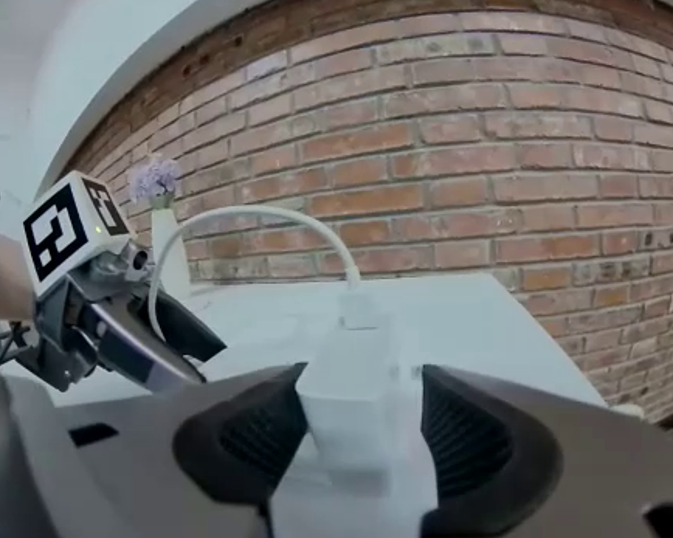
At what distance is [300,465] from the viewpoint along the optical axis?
11.0cm

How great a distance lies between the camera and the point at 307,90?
417 millimetres

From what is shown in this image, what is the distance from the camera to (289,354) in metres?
0.261

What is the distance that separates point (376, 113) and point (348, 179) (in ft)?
0.457

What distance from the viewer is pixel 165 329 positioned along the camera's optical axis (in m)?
0.210

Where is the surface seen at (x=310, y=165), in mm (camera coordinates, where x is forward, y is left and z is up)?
(458, 56, 214)

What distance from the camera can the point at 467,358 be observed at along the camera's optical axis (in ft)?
0.636

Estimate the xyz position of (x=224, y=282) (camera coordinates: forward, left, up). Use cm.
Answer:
(61.8, 30.7, -4.0)

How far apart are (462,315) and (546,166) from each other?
34.1cm

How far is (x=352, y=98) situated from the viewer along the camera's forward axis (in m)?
0.394

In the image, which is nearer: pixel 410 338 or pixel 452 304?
pixel 410 338

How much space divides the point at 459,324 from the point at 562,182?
36.4 centimetres

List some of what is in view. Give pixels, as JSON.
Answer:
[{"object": "charger", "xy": [357, 399]}]

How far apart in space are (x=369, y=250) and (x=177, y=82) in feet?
2.489

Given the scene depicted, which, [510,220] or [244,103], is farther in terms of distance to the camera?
[244,103]

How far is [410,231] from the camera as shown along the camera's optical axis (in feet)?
1.409

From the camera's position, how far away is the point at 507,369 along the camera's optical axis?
16.4 centimetres

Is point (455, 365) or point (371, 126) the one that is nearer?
point (455, 365)
